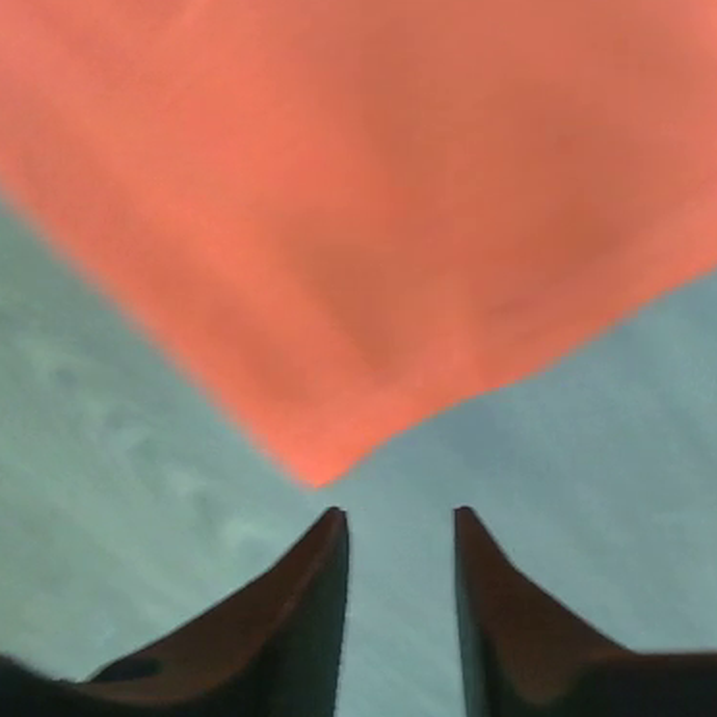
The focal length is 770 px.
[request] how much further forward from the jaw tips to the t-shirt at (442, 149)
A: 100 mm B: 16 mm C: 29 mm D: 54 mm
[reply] D
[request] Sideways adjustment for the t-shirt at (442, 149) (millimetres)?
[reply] right by 9 mm
